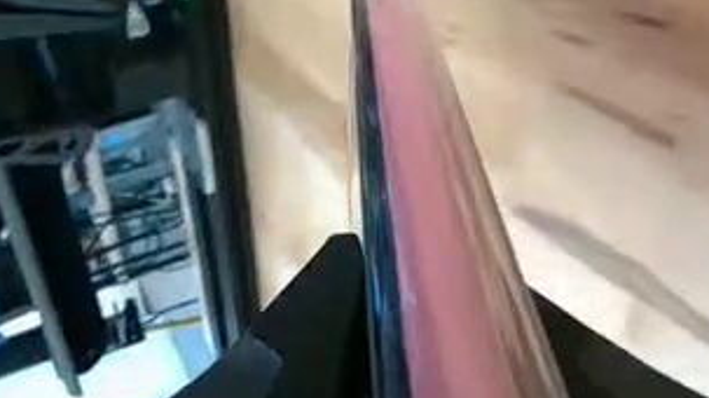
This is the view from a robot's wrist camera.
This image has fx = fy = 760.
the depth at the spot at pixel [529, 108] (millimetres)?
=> About 204 mm.
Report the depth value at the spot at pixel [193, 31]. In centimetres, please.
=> About 42.4 cm.
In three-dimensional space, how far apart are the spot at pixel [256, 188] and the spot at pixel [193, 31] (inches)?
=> About 4.2 in.
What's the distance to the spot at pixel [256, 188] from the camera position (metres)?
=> About 0.476 m.
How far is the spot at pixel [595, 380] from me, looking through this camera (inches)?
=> About 2.6 in.
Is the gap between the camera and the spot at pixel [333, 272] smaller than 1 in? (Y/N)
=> N.
